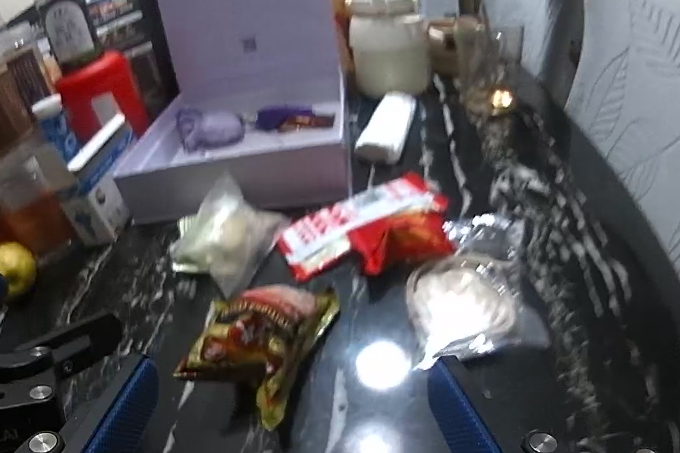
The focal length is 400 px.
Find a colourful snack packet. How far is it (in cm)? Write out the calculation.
Position in the image: (412, 235)
Endpoints: (357, 252), (443, 229)
Span in the image = sqrt((443 - 357)^2 + (252 - 229)^2) = 89 px
Real span: about 6.1 cm
Depth = focal length * real span / span in the image = 400 * 6.1 / 89 = 27.4 cm
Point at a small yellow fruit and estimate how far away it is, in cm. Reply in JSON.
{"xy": [8, 259], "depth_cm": 31.5}
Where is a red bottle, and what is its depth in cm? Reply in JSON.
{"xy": [107, 76], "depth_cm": 39.3}
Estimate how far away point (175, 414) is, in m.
0.225
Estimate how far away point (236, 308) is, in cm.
21.1
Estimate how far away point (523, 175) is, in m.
0.329
